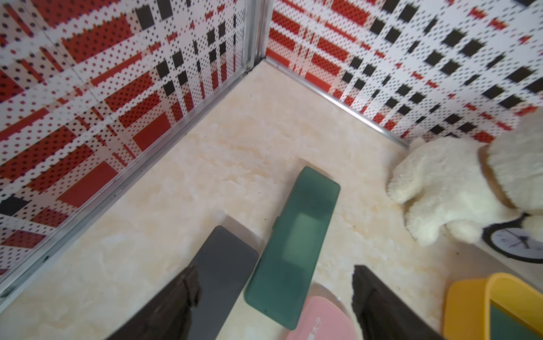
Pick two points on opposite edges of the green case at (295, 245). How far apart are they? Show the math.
Real size ≈ 7.0 cm
Endpoints: (271, 235), (318, 256)
Size in pixels = sqrt((318 - 271)^2 + (256 - 235)^2) = 51 px
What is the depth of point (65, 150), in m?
0.228
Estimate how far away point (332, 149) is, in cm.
36.9
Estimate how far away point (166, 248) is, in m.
0.246
